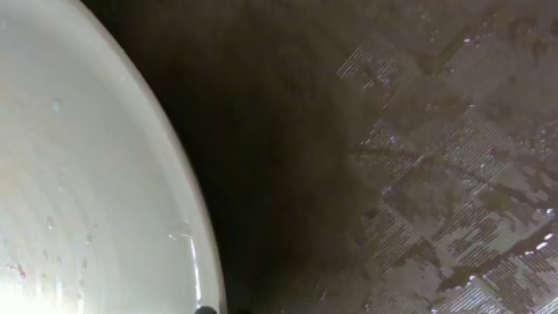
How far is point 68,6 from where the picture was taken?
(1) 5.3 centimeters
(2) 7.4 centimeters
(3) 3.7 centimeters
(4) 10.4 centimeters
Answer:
(4)
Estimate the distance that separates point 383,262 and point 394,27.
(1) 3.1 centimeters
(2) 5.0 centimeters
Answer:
(2)
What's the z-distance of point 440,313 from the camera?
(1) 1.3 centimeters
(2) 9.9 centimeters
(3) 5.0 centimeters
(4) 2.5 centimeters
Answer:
(2)
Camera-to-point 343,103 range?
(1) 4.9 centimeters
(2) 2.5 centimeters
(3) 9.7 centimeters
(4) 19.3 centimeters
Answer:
(3)
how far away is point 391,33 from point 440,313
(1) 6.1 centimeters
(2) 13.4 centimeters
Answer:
(1)
